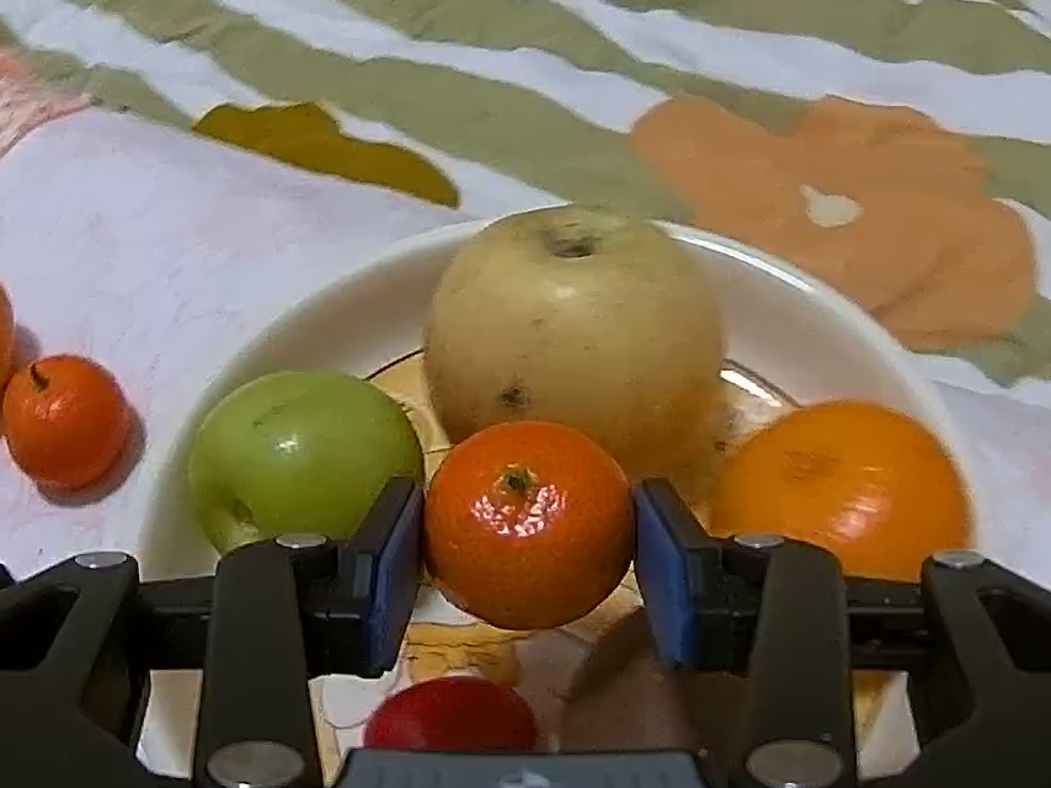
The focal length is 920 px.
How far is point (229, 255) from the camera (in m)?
0.305
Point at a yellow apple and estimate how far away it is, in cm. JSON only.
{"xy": [571, 336], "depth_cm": 19.3}
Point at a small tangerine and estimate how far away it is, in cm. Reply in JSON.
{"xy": [528, 536], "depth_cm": 12.7}
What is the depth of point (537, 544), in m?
0.126
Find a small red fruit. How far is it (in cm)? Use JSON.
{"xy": [454, 717], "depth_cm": 16.6}
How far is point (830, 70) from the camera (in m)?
0.651
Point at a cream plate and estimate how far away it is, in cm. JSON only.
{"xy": [282, 334], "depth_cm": 23.9}
